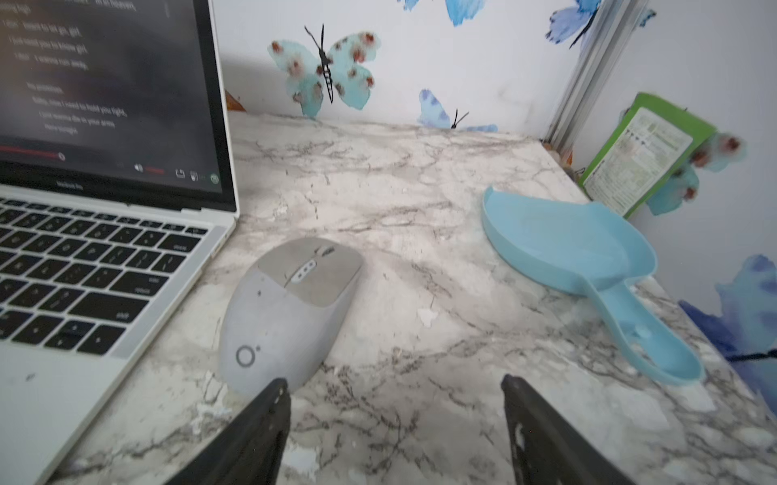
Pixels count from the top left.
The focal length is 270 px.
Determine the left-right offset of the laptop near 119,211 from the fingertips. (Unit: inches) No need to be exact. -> 9 in left
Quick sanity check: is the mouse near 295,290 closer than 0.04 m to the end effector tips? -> no
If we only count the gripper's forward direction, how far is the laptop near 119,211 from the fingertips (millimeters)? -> 150 mm
